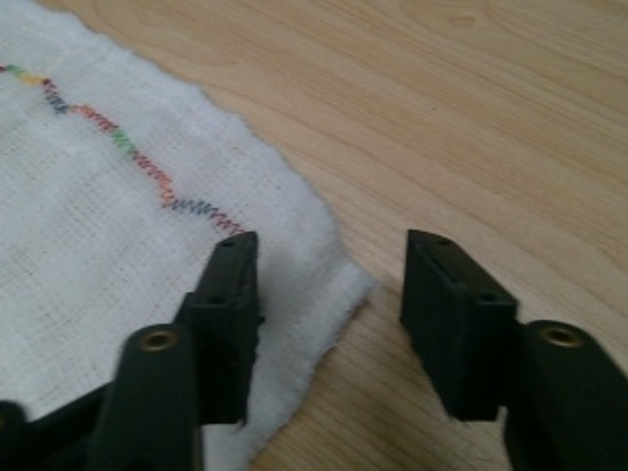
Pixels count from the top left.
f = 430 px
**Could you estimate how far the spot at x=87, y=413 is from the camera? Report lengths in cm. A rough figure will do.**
Approximately 6 centimetres

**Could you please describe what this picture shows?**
A black two-fingered gripper is positioned at the corner of a white cloth with multicoloured zigzag stitching, which lies on a light wood-grain surface.

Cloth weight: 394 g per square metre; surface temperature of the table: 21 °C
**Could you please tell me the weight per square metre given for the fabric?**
394 g per square metre

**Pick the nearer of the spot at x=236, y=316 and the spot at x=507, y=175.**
The spot at x=236, y=316

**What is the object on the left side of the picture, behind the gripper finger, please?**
A white cloth

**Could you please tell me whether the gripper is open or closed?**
The gripper is open.

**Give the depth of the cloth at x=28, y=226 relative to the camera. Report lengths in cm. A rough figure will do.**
Approximately 12 centimetres

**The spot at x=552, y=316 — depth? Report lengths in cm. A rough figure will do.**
Approximately 11 centimetres

